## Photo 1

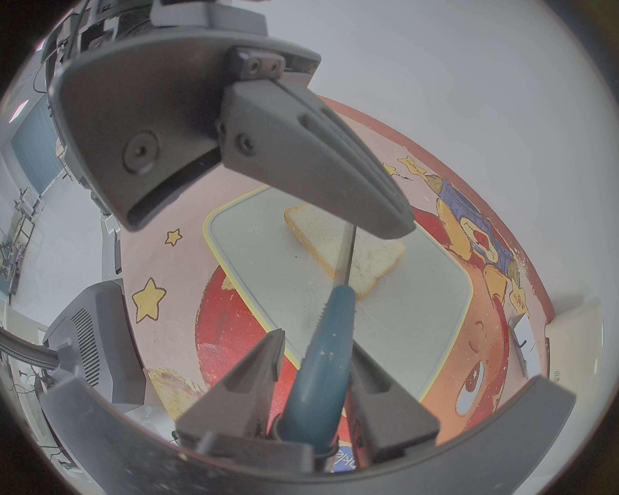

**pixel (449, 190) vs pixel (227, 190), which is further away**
Pixel (449, 190).

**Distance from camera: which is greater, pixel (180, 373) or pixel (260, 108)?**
Pixel (180, 373).

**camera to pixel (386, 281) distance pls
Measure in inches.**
Approximately 5.7 inches.

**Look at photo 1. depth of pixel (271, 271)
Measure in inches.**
Approximately 5.5 inches.

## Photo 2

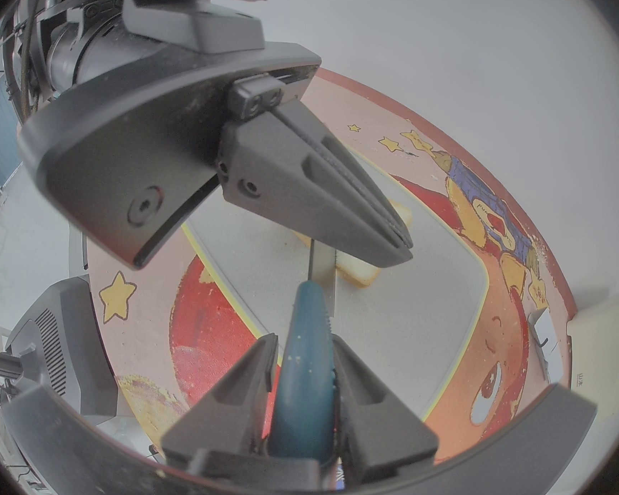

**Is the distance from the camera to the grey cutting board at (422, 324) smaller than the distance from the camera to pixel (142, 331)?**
No.

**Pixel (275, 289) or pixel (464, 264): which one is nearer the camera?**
Pixel (275, 289).

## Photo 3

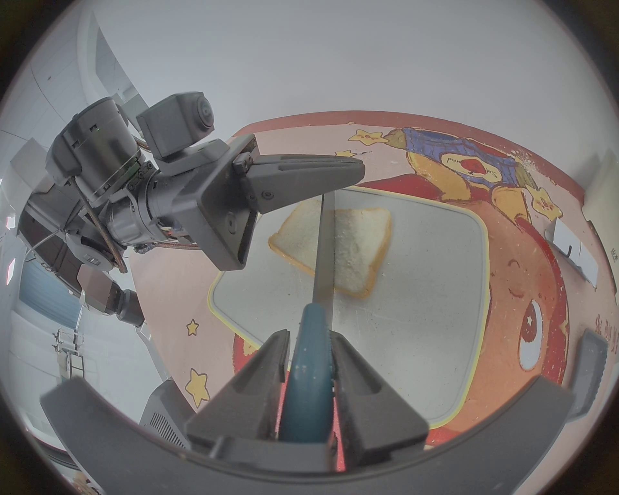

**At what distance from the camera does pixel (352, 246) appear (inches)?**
Approximately 5.7 inches.

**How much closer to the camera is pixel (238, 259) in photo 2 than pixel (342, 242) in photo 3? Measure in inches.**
0.8 inches.

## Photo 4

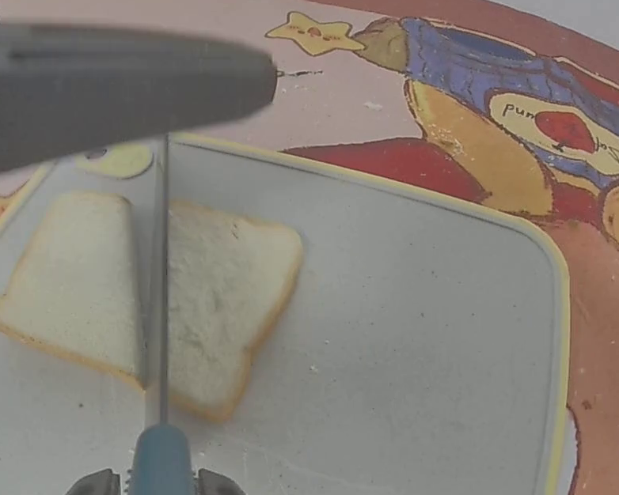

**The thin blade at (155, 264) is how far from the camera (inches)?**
Approximately 6.1 inches.

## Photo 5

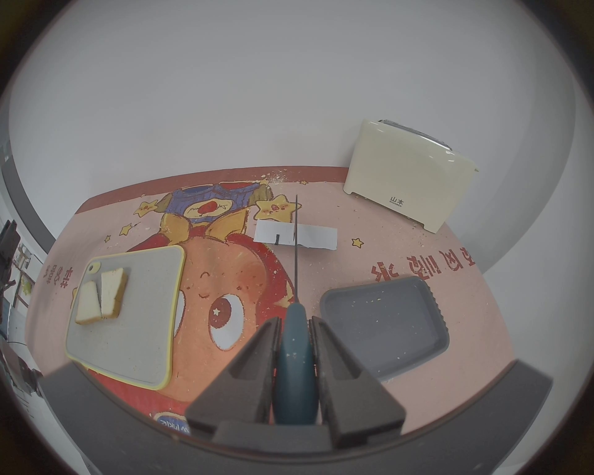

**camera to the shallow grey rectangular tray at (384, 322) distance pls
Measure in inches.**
Approximately 6.4 inches.

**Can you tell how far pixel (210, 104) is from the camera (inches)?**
Approximately 10.7 inches.

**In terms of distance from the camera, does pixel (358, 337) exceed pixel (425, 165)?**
No.

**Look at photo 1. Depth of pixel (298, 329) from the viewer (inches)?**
Approximately 4.6 inches.

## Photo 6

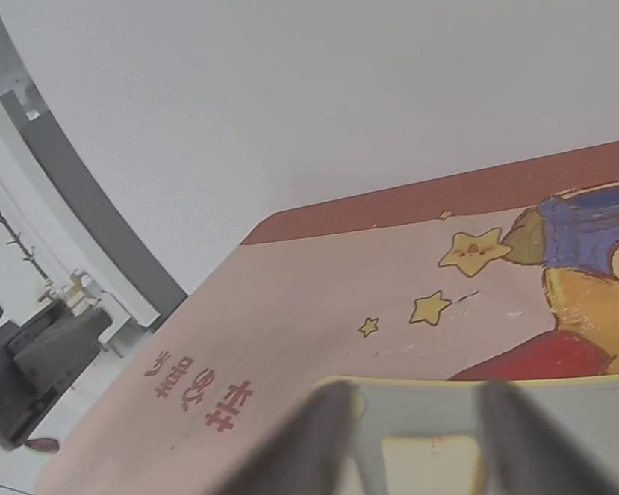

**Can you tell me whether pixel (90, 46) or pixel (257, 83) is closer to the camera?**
Pixel (257, 83).

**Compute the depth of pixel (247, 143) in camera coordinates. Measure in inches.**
Approximately 26.1 inches.

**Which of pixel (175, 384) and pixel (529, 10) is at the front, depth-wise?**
Pixel (529, 10).

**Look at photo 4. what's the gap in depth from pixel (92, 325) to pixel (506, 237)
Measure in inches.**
Approximately 2.3 inches.

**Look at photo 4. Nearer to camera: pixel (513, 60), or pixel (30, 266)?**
Pixel (30, 266).

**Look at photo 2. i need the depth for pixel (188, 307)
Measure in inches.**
Approximately 4.4 inches.

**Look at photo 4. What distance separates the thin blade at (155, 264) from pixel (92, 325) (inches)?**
Approximately 1.4 inches.

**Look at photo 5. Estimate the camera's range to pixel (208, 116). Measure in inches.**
Approximately 11.4 inches.

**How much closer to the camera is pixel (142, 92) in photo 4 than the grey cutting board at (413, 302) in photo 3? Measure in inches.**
1.8 inches.

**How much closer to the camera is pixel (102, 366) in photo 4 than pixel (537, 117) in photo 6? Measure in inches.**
8.4 inches.

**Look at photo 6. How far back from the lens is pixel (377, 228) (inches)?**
Approximately 18.5 inches.

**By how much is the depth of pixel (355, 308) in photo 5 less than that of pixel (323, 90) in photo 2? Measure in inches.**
5.1 inches.

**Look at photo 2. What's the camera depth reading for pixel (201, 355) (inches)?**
Approximately 3.9 inches.

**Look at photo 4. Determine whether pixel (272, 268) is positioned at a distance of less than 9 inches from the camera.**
Yes.

